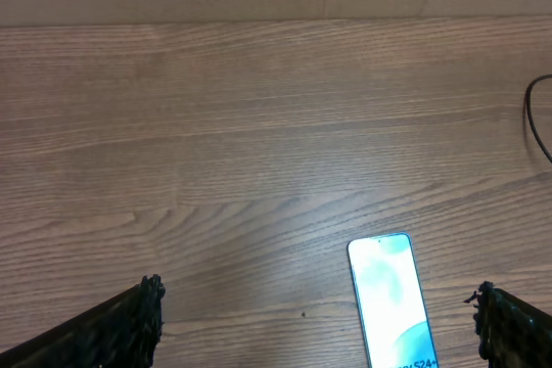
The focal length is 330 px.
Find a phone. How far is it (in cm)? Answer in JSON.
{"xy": [400, 347], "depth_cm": 36.2}
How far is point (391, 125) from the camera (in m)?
0.441
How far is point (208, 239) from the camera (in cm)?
37.4
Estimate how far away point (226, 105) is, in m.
0.421
